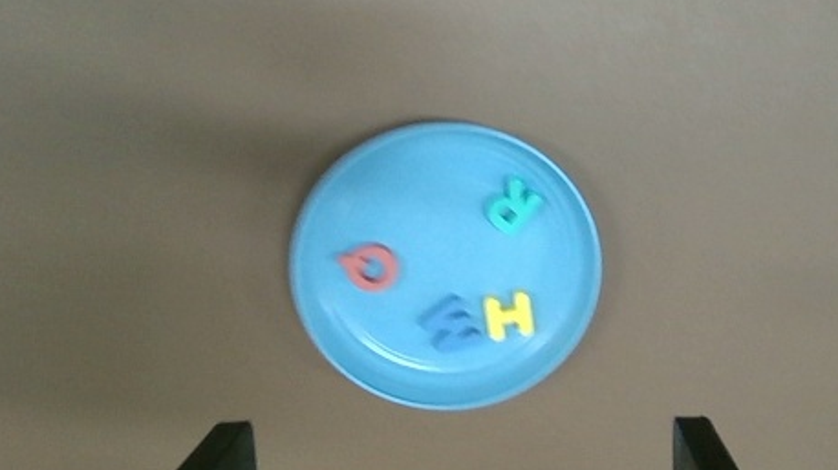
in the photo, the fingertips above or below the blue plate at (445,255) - below
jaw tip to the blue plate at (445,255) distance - 312 mm
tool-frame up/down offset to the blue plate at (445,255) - 32 mm down
